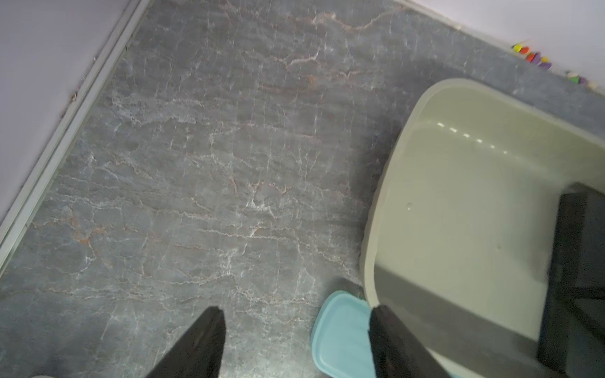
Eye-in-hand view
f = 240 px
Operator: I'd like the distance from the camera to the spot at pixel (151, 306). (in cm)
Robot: 24.2 cm.
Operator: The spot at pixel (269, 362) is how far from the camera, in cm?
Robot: 25.0 cm.
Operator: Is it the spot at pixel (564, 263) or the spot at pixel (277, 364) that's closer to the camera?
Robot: The spot at pixel (277, 364).
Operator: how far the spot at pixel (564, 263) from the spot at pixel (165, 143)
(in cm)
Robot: 48.2 cm.
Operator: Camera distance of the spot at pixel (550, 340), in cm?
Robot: 27.8 cm.
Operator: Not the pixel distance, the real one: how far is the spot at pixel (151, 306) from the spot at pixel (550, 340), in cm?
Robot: 43.6 cm.
